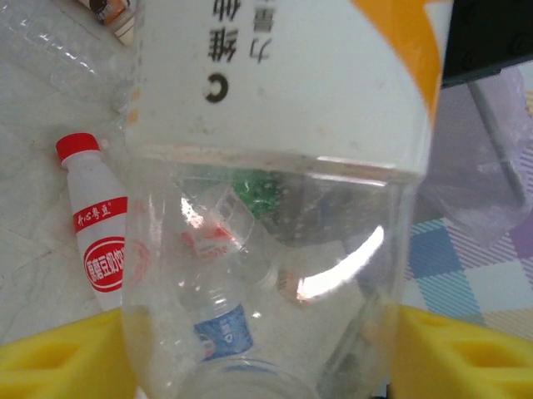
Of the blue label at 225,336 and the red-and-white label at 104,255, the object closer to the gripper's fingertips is the blue label.
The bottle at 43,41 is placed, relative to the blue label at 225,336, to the left in this shot.
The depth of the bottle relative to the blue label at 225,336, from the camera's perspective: farther.
